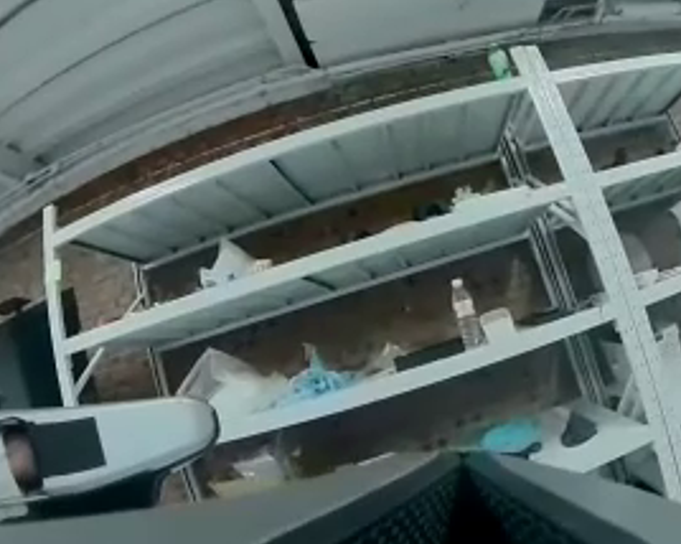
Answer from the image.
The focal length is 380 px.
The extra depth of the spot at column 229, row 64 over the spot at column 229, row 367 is 0.78 m.
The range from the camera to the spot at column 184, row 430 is 0.15 m.
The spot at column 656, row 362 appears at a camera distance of 0.87 m.
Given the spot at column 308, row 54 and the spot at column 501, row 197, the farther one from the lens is the spot at column 308, row 54.
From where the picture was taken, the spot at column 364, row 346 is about 1.75 m away.
